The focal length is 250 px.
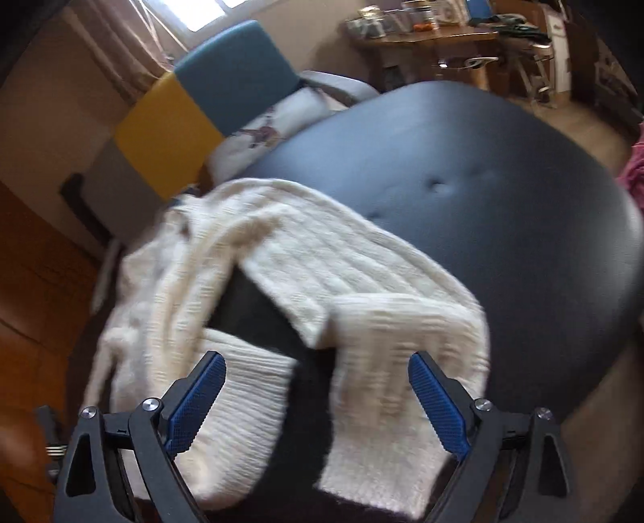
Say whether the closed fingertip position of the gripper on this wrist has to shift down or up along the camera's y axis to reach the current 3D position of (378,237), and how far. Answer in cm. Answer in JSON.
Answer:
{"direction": "up", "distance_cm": 8.0}

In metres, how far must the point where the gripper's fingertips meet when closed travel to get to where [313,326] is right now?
0.085

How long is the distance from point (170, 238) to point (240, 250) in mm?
240

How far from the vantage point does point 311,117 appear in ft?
2.106

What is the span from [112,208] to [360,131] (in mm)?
1162

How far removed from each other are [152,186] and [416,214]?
1077 mm

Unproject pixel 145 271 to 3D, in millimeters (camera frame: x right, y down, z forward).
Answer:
(-360, -20, 431)

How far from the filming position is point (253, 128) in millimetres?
691

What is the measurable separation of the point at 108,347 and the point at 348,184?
516mm

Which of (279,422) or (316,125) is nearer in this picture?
(279,422)

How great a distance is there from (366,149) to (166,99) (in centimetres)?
88.8

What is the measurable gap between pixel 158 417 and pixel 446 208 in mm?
278

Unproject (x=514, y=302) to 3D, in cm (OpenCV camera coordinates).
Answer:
(16.4, 1.8, 15.6)

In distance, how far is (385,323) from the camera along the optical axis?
15.6 cm

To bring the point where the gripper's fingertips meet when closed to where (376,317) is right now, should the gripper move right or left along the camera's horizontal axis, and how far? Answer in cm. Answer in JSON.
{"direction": "right", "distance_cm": 3.8}

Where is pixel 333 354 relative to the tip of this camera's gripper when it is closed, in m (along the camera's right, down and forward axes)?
(0.013, 0.026, 0.074)

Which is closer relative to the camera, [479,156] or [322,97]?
[479,156]

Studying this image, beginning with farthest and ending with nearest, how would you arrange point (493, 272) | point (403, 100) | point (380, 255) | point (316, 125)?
point (316, 125), point (403, 100), point (380, 255), point (493, 272)

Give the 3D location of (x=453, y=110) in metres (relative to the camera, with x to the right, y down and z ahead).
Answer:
(0.226, -0.283, 0.291)

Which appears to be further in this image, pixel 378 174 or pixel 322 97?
pixel 322 97

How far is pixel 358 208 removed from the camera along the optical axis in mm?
273

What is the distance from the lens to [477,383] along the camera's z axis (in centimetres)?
14.3

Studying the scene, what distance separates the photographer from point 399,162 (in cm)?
28.2

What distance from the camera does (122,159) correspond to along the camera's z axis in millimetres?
719

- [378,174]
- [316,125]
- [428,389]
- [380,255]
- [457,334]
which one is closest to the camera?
[428,389]

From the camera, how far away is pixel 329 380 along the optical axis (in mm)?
195

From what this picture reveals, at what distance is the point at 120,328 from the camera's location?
373mm
